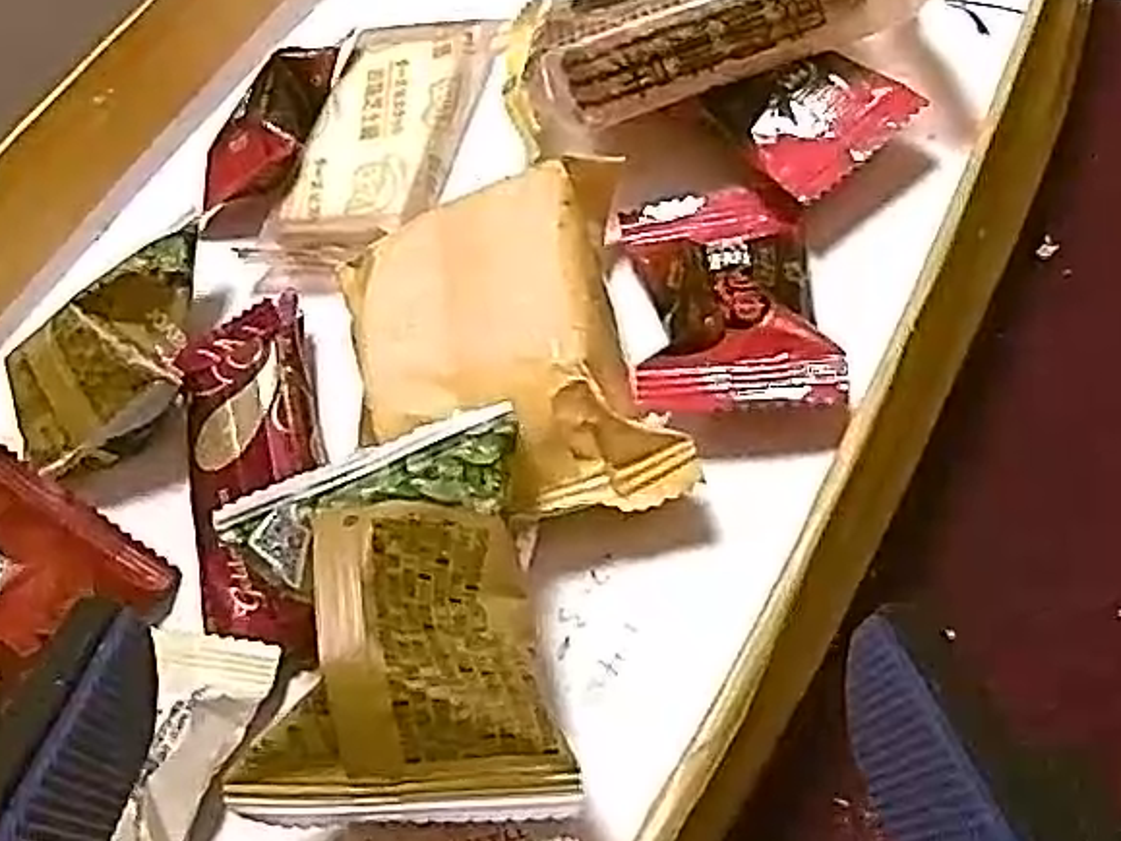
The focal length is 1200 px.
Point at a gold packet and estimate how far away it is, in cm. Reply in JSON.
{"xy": [424, 716], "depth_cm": 15.5}
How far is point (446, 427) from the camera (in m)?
0.19
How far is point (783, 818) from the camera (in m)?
0.16
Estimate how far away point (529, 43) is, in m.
0.26
